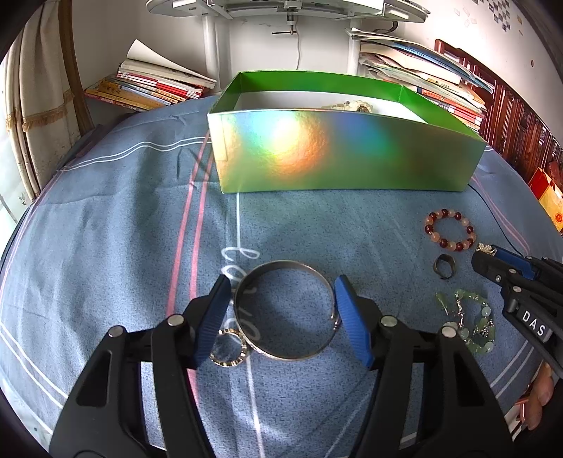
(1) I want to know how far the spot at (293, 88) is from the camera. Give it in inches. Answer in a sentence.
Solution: Seen from the camera, the spot at (293, 88) lies at a depth of 11.2 in.
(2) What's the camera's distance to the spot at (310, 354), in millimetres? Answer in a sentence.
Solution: The distance from the camera to the spot at (310, 354) is 100 mm.
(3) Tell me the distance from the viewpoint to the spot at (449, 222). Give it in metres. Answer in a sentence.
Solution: The spot at (449, 222) has a depth from the camera of 0.164 m.
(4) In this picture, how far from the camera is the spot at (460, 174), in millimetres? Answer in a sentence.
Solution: The z-distance from the camera to the spot at (460, 174) is 172 mm.
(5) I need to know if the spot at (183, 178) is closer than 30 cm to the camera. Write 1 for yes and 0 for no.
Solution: 1
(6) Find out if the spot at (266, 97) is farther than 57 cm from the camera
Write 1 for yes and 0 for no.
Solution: 0
